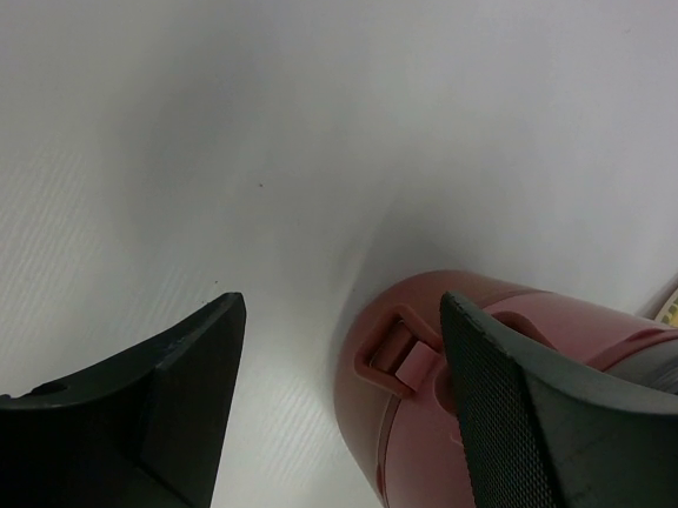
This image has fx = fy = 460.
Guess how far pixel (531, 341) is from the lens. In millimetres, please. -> roughly 100 mm
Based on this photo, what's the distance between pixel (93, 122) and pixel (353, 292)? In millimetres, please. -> roughly 174 mm
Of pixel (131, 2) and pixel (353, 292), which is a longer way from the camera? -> pixel (353, 292)
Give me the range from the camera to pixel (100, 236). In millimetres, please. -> roughly 242 mm
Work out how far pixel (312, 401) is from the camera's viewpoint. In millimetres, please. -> roughly 292 mm
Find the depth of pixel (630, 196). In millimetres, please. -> roughly 351 mm
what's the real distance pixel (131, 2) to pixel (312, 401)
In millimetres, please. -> roughly 248 mm
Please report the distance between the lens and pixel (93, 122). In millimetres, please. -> roughly 234 mm
